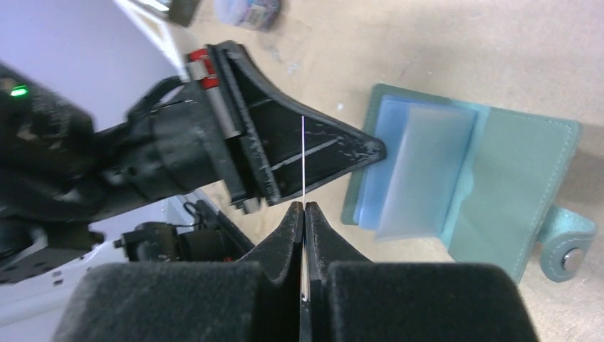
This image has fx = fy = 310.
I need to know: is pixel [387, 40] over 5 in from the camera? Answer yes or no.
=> Yes
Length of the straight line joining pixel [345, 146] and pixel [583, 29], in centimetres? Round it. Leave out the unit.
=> 15
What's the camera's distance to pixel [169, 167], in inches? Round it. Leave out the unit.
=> 7
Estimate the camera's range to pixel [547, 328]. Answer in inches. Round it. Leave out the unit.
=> 8
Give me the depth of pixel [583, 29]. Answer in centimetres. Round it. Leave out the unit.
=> 17
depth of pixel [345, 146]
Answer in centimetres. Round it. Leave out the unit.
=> 20
